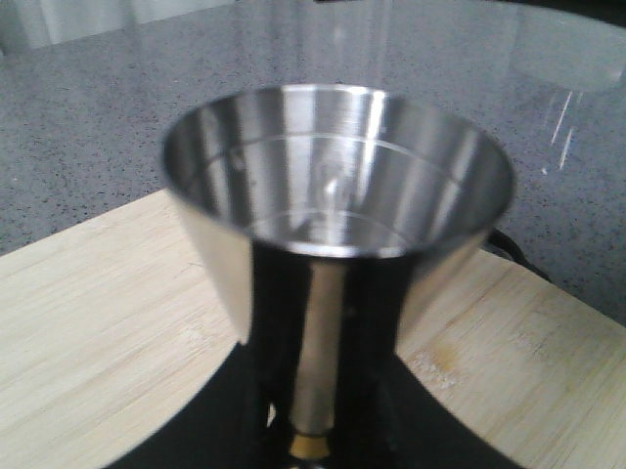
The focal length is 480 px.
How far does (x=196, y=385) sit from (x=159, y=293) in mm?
56

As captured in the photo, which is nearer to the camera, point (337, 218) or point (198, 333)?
point (337, 218)

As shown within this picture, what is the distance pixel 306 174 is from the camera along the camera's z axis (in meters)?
0.10

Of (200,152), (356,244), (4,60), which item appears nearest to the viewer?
(200,152)

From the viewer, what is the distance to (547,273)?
0.28 meters

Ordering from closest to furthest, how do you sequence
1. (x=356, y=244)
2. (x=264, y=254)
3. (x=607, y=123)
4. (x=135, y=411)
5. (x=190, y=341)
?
(x=264, y=254) < (x=356, y=244) < (x=135, y=411) < (x=190, y=341) < (x=607, y=123)

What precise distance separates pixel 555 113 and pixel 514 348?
28.8 centimetres

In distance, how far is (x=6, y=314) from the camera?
0.22m

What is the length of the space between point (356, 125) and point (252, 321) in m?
0.04

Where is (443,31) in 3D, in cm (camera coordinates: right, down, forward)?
(15.7, -22.1, 58.6)

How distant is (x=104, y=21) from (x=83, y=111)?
20.3 centimetres

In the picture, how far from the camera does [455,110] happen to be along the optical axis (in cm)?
42.7

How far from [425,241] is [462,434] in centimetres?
3.6

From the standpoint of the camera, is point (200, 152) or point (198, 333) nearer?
point (200, 152)

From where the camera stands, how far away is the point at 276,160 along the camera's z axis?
3.75 inches

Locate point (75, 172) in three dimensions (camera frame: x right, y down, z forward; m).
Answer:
(-0.166, -0.030, 0.339)

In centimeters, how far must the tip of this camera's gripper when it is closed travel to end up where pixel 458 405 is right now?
10.5

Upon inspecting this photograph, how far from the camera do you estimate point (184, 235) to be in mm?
267

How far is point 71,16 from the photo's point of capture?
0.52 meters

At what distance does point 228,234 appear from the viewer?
0.181ft

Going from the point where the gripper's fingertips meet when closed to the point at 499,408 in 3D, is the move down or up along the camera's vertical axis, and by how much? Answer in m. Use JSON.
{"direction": "down", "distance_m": 0.044}

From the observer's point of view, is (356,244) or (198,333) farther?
(198,333)

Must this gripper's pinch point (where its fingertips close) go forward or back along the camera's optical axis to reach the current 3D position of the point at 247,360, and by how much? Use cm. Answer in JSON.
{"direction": "back", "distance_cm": 3.4}

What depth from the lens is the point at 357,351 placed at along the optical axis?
0.219 feet

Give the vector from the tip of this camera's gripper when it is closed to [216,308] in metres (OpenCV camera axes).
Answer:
(-0.045, 0.011, 0.111)

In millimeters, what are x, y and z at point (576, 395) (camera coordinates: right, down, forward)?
(107, 73, 197)
